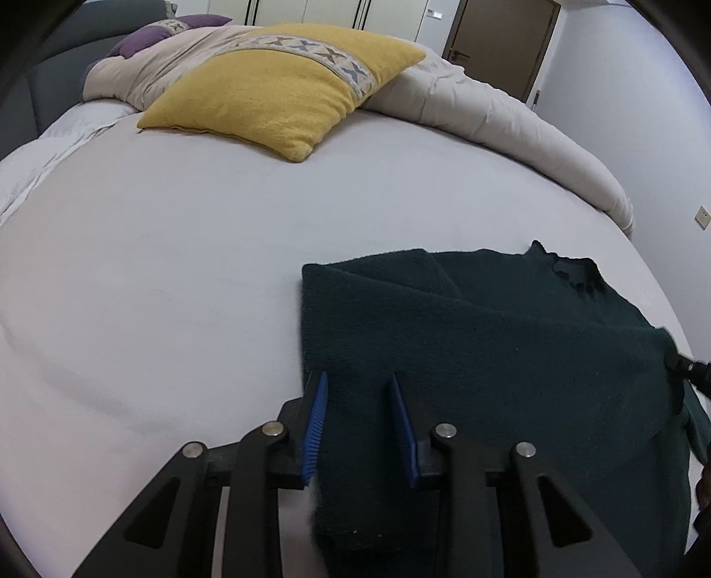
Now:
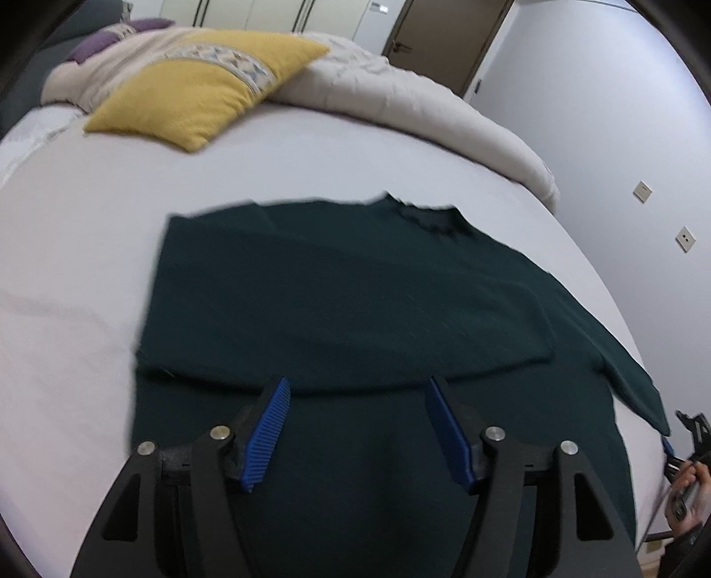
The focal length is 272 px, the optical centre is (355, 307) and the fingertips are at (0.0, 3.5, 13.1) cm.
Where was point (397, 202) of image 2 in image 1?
[548, 254]
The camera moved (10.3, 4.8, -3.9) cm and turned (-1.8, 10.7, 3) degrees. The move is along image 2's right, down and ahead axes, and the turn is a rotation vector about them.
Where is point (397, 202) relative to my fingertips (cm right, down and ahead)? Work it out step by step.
In image 1: (548, 254)
Lens distortion: too large to triangulate
Depth by eye: about 30.1 cm
Right of the camera: about 5.0 cm
Down from the camera: about -12.3 cm
Offset = (right, down, depth) - fingertips = (5.0, -12.3, 30.1) - (0.0, 3.5, 13.1) = (5.0, -15.8, 17.0) cm
Between the fingers? no
